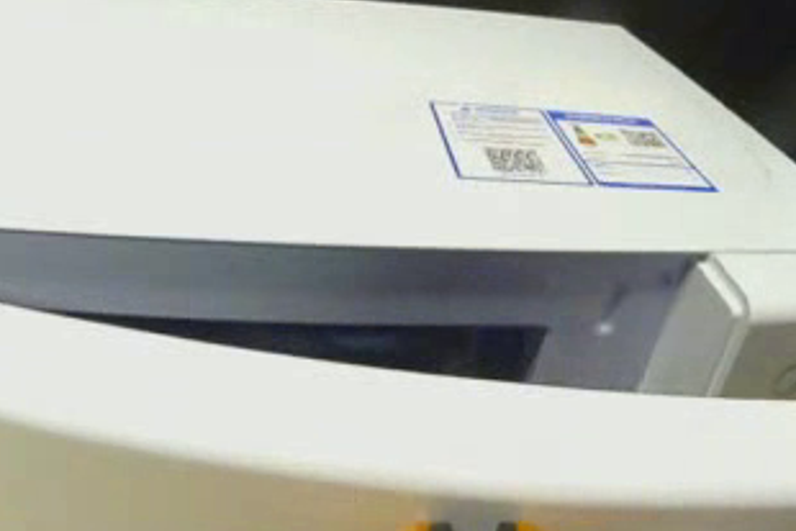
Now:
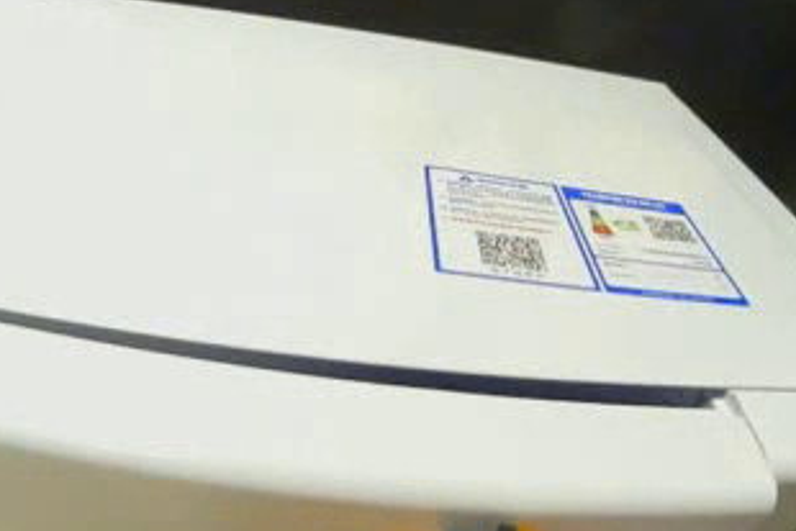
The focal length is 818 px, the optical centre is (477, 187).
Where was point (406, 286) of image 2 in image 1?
[426, 190]
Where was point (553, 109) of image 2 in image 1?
[525, 50]
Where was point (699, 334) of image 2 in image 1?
[679, 215]
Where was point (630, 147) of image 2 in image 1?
[598, 76]
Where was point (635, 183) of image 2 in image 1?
[608, 104]
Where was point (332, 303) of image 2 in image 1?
[391, 206]
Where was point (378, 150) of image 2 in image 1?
[377, 90]
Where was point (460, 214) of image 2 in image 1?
[468, 135]
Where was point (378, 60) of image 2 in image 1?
[373, 22]
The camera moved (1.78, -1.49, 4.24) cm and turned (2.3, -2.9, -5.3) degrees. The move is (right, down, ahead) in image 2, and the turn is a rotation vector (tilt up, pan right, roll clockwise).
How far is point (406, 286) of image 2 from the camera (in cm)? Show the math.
In image 1: (426, 190)
Lens distortion: too large to triangulate
Depth: about 17.8 cm
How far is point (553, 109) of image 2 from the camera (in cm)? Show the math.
In image 1: (525, 50)
Lens distortion: too large to triangulate
Depth: about 30.4 cm
